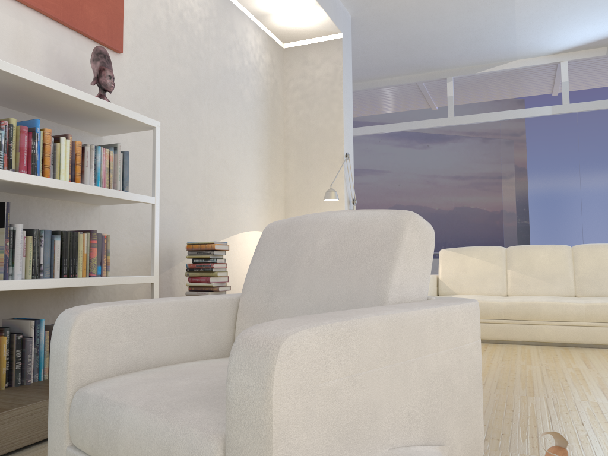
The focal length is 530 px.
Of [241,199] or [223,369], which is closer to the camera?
[223,369]

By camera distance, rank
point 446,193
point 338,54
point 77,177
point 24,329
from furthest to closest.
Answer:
point 446,193 → point 338,54 → point 77,177 → point 24,329

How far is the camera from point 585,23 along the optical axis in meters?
6.39

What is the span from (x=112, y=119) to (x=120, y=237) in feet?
2.82

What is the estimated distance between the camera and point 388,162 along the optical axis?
1299 centimetres

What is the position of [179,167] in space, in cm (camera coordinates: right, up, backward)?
(-98, 48, -413)

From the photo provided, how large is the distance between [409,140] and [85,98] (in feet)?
37.1

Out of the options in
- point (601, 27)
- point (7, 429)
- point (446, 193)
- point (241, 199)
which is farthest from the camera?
point (446, 193)

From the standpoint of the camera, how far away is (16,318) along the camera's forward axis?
8.20 feet

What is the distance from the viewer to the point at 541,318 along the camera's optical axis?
171 inches

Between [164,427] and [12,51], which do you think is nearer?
[164,427]

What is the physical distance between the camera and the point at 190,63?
4313mm

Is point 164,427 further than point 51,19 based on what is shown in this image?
No

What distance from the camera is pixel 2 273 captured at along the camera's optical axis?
7.46ft

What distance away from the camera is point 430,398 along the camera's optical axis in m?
1.26

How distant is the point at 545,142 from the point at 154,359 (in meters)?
7.09

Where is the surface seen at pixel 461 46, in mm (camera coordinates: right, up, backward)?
(2094, 2427, -7022)

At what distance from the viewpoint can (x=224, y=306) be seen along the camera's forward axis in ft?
5.90

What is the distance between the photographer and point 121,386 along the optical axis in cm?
133

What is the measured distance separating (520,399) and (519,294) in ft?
8.18

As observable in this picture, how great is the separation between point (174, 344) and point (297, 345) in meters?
0.83

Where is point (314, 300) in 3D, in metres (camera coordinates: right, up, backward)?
(0.03, -0.22, -1.58)

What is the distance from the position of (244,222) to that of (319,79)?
1.94 metres
